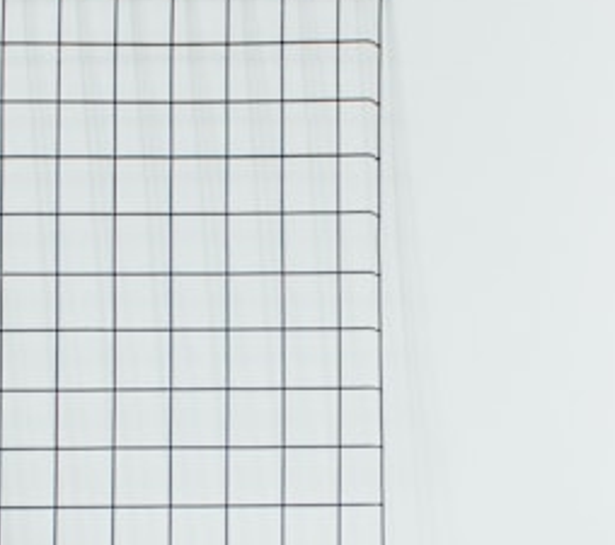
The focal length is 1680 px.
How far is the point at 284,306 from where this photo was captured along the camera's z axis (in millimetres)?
1741

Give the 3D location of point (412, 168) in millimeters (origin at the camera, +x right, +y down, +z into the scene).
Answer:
(110, -108, 1754)

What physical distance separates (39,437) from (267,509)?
0.25m

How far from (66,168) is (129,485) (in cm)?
33

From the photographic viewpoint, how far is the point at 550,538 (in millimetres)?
1732

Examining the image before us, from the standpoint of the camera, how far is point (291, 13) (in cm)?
176

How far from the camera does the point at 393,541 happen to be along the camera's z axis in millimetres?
1732

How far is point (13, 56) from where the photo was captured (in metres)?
1.75

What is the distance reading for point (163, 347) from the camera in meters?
1.74

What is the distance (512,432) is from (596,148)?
31cm

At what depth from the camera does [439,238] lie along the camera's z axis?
5.74 feet

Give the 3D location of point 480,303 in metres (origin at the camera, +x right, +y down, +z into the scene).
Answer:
(0.18, 0.03, 1.75)

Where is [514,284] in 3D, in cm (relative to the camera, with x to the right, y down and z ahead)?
(22, 1, 175)

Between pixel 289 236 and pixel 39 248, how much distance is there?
0.85 ft

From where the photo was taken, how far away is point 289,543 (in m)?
1.72

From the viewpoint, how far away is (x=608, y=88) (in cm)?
176

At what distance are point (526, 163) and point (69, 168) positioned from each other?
48 centimetres

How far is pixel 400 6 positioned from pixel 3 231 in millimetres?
474
